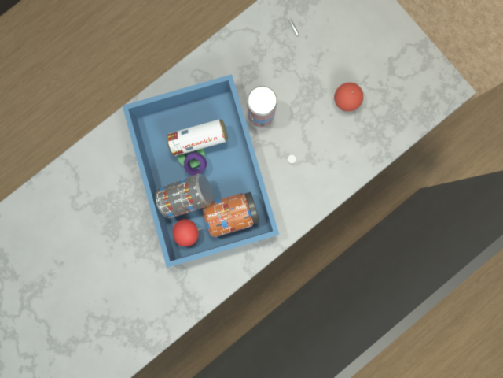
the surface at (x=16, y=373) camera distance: 103 centimeters
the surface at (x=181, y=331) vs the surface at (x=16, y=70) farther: the surface at (x=16, y=70)
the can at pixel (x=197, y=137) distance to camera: 100 centimeters
